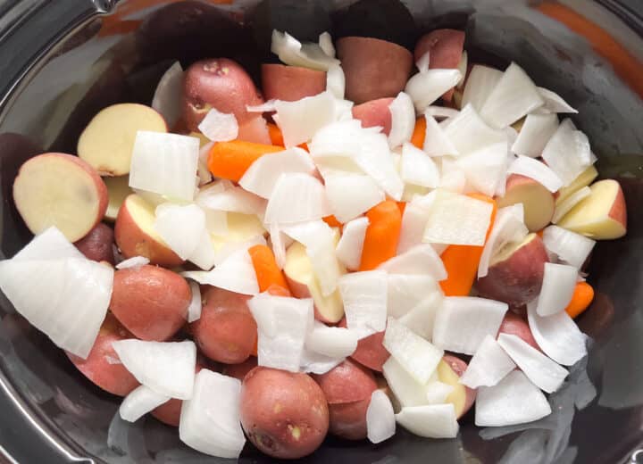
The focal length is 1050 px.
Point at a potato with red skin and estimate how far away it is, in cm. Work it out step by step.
Pixel: (283, 412)
Opposite edges: (248, 372), (314, 450)
Apparent size = √((314 − 248)² + (450 − 372)²) = 102 px
Physical size ≈ 4.5 cm
Distance from the camera = focal length × physical size ÷ apparent size = 1050 × 4.5 ÷ 102 = 46.3 cm
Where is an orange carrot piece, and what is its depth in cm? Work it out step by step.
Pixel: (463, 261)
Opposite edges: (450, 295), (488, 197)
Apparent size = √((488 − 450)² + (295 − 197)²) = 105 px
Physical size ≈ 4.9 cm
Distance from the camera = focal length × physical size ÷ apparent size = 1050 × 4.9 ÷ 105 = 49.0 cm
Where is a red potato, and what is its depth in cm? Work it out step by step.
Pixel: (60, 194)
Opposite edges: (15, 178), (104, 212)
Apparent size = √((104 − 15)² + (212 − 178)²) = 95 px
Physical size ≈ 4.3 cm
Distance from the camera = focal length × physical size ÷ apparent size = 1050 × 4.3 ÷ 95 = 47.5 cm
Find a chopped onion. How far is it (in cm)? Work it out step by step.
Pixel: (213, 416)
Opposite edges: (211, 370), (216, 456)
Apparent size = √((216 − 211)² + (456 − 370)²) = 86 px
Physical size ≈ 3.8 cm
Distance from the camera = focal length × physical size ÷ apparent size = 1050 × 3.8 ÷ 86 = 46.4 cm
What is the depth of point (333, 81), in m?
0.51
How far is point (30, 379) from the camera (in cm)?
45.5
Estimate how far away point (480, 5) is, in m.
0.49
